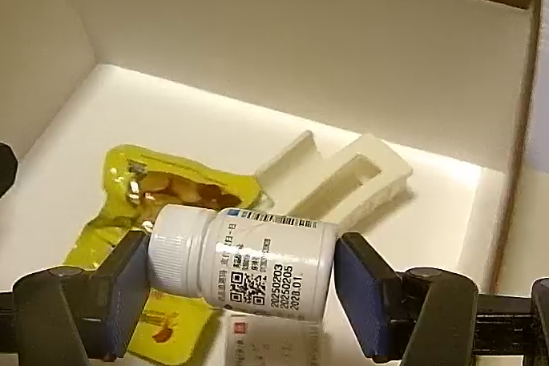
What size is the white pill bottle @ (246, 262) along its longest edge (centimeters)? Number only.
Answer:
4.1
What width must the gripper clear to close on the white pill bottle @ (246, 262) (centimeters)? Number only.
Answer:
2.3
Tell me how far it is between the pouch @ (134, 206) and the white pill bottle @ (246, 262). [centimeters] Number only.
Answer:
16.0
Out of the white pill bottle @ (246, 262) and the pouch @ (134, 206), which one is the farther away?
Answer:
pouch
